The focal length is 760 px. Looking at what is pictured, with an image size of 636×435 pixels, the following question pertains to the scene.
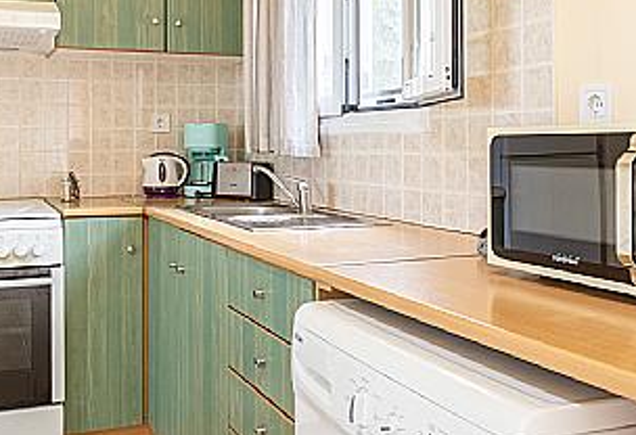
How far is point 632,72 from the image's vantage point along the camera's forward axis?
1.58 m

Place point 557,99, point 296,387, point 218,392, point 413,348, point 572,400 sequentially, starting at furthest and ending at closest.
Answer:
point 218,392 > point 557,99 > point 296,387 > point 413,348 > point 572,400

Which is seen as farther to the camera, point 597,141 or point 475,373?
point 597,141

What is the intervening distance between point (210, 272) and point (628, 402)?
1.31 m

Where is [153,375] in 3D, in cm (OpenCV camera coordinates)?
(-61, 58, 277)

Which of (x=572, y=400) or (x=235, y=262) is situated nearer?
(x=572, y=400)

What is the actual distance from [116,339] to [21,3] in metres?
1.32

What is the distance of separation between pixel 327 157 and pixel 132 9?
99 cm

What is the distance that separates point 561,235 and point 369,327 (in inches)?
13.8

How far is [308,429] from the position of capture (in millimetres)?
1419

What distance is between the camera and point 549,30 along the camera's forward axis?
1.77m

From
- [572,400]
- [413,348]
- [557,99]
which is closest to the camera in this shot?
[572,400]

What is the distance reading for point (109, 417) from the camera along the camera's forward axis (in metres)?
2.76

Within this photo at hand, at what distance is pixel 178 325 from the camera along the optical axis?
95.8 inches

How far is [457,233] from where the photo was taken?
6.79ft

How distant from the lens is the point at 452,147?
2.11 meters

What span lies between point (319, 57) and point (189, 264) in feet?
3.12

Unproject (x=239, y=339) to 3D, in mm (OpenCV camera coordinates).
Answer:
(-206, 306, 1920)

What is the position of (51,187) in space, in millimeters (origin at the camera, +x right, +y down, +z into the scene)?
(-1153, -130, 3121)

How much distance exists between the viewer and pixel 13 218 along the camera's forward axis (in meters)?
2.49

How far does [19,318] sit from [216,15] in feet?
4.79

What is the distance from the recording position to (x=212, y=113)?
3.42 meters

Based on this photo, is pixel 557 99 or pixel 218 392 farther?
pixel 218 392
